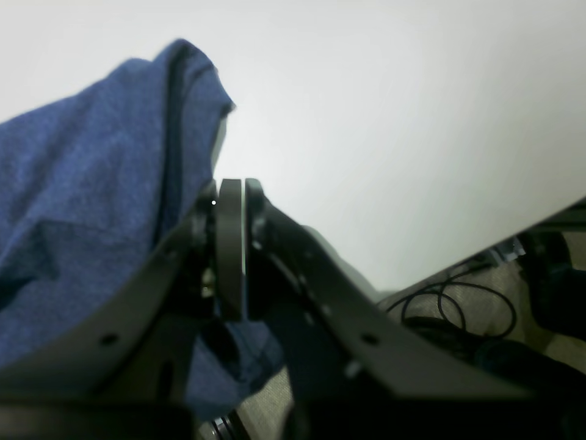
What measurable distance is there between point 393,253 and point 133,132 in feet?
0.49

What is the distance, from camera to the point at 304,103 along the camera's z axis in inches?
7.26

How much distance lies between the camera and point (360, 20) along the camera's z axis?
0.603 ft

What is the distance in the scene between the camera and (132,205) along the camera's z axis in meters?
0.16

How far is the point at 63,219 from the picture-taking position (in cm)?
15.6

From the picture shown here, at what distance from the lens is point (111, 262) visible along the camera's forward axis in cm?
16.0

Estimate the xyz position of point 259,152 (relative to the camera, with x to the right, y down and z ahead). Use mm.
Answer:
(-19, -37, 184)

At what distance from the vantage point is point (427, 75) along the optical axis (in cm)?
18.3

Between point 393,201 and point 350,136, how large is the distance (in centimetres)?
4.2

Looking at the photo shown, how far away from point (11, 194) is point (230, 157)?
0.12m

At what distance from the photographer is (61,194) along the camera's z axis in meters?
0.16

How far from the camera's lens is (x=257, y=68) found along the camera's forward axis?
0.18 metres

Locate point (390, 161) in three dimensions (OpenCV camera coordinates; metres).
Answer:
(0.051, -0.031, 0.183)

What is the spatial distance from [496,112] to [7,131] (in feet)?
0.87

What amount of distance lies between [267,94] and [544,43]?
0.469ft

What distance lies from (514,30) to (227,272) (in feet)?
0.64

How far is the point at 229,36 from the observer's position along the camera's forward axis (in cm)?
18.6

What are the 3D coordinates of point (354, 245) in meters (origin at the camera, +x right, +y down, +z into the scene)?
(0.032, 0.014, 0.183)
